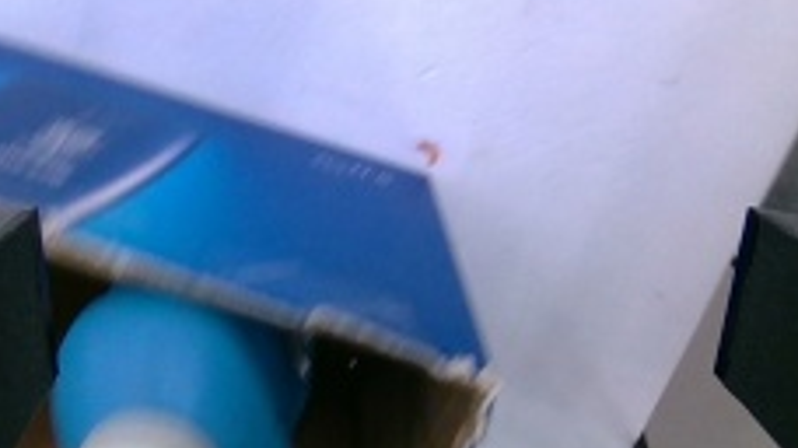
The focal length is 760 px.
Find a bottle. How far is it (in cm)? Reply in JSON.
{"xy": [173, 442], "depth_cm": 15.4}
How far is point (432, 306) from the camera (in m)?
0.19
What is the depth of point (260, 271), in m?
0.18
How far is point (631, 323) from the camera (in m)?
0.34
